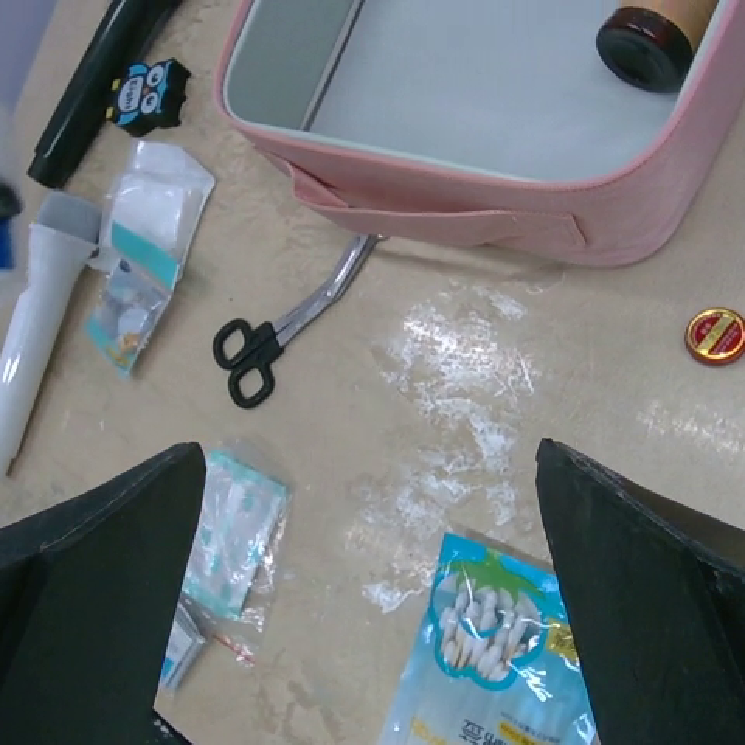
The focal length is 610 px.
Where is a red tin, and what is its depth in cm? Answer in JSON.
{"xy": [717, 334], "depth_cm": 27.1}
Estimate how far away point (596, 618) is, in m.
0.109
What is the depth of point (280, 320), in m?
0.392
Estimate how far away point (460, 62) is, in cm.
35.9
